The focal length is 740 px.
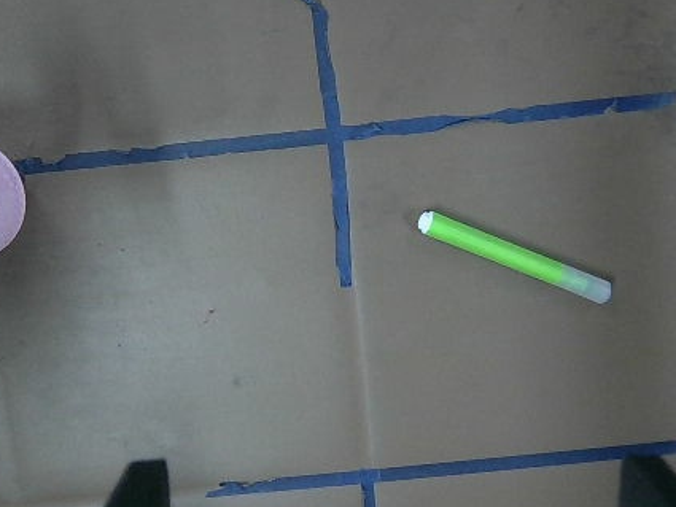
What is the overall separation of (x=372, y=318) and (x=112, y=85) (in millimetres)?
228

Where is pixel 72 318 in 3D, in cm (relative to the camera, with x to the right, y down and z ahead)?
(-17.8, 4.3, 49.9)

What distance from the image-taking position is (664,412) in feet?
1.69

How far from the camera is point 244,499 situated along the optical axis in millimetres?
530

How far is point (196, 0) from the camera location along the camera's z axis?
1.477 feet

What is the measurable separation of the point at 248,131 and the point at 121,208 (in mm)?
98

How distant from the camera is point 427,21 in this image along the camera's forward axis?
1.486 ft

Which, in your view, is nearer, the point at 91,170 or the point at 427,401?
the point at 91,170

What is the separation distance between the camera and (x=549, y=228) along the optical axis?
484 millimetres

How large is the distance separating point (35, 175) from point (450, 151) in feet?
0.89

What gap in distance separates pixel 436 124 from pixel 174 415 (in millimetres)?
266

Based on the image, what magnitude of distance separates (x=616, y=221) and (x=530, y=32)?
0.14 m

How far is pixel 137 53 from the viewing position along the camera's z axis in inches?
18.02

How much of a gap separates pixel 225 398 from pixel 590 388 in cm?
25.0

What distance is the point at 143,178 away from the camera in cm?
47.6

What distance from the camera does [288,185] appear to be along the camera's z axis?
477 mm

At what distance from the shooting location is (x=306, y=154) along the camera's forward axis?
18.61 inches

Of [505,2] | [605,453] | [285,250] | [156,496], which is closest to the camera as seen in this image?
[156,496]

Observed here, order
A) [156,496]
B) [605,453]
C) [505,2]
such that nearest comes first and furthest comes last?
[156,496], [505,2], [605,453]

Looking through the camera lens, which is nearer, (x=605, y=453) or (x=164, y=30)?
(x=164, y=30)

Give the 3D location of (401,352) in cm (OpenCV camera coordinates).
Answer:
(4.3, 6.7, 50.4)

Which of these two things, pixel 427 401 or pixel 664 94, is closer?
pixel 664 94

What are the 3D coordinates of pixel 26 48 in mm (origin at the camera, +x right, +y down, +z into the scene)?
(-197, -129, 457)
